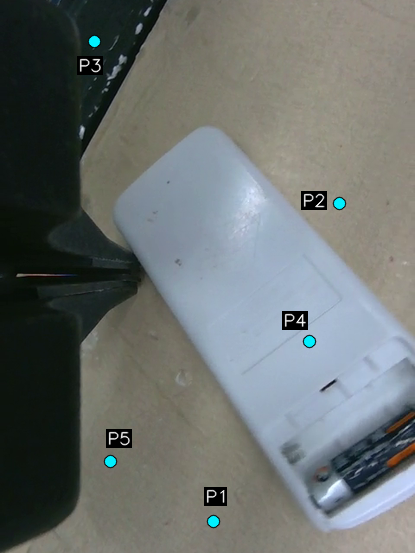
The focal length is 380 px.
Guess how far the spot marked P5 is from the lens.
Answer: 14.0 cm
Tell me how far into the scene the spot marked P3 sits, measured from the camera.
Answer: 18.8 cm
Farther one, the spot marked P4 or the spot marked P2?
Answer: the spot marked P2
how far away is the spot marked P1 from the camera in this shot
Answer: 12.4 cm
